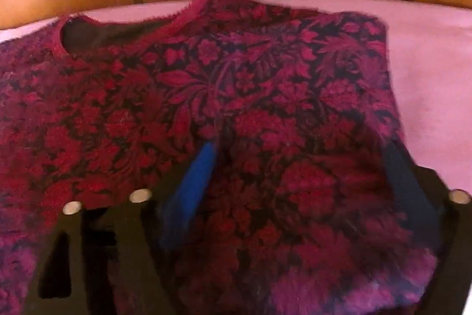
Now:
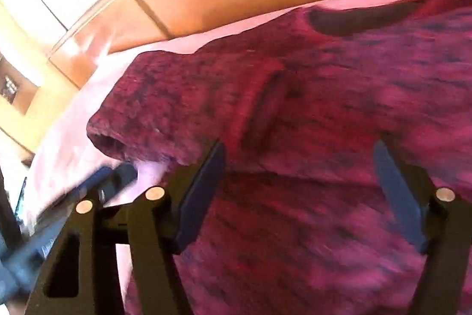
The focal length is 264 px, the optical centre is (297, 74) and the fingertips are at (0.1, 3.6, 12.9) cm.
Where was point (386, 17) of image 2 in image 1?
[123, 37]
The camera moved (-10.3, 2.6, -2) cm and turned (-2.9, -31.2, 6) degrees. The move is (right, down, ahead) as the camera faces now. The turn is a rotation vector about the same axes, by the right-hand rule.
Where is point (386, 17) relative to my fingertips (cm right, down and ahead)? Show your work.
Match in image 1: (123, 37)
Lens distortion: too large to triangulate
Estimated depth ≈ 24.5 cm
Right of the camera ≈ 8.7 cm
Down from the camera ≈ -5.6 cm
From the fingertips = (right, down, depth) − fingertips = (8.7, -5.6, 24.5) − (0.1, 3.6, 12.9) = (8.6, -9.2, 11.6) cm
Would the fingertips close on that exact spot? no
